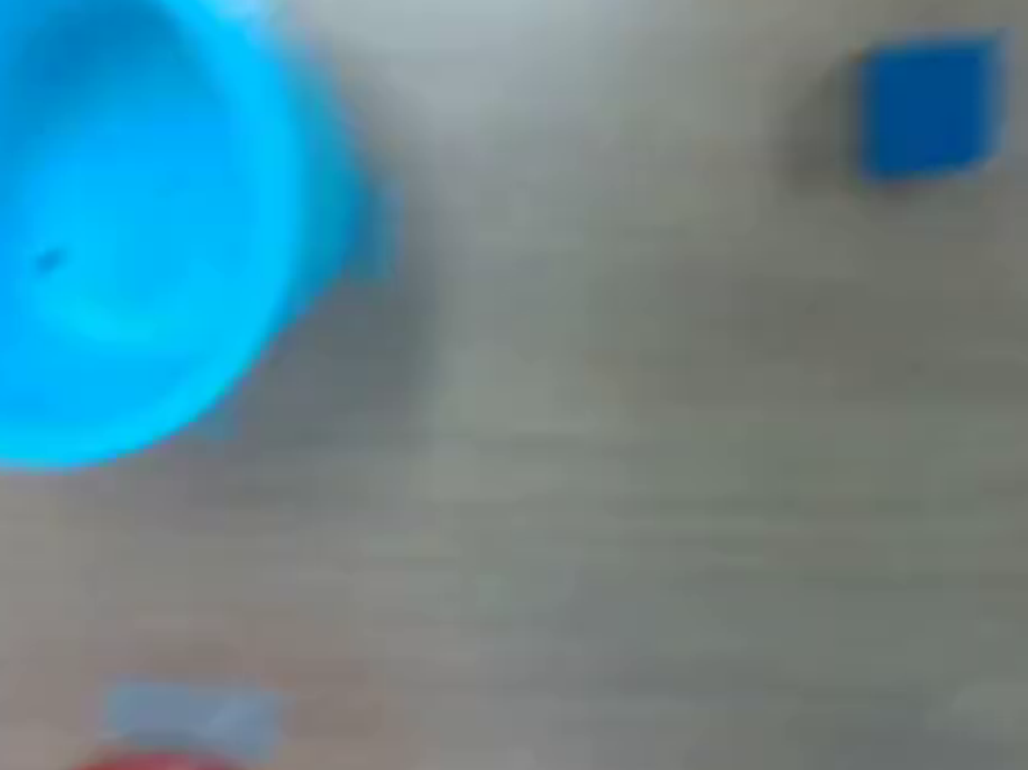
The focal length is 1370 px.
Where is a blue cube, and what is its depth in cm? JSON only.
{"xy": [928, 88], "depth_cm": 28.5}
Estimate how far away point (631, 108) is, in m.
0.314
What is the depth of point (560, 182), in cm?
31.9
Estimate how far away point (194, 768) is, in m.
0.355
